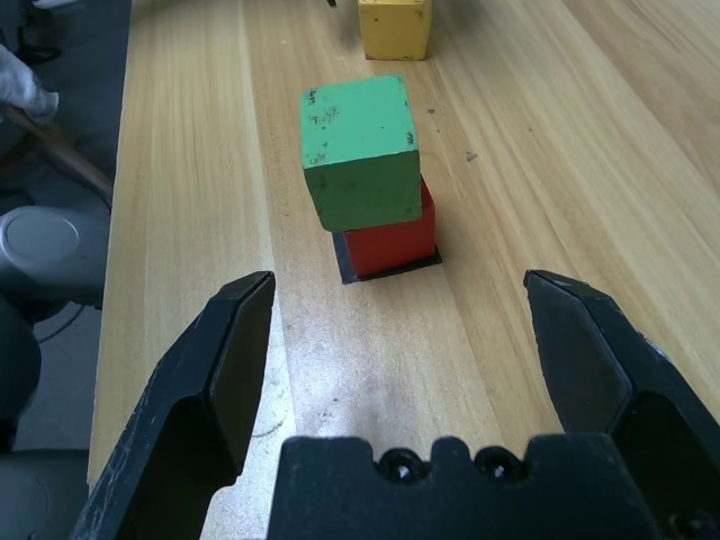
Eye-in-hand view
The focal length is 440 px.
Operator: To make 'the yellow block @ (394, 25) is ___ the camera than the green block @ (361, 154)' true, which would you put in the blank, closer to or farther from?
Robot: Farther from
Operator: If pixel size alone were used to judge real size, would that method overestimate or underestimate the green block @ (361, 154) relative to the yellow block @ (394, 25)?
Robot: Overestimate
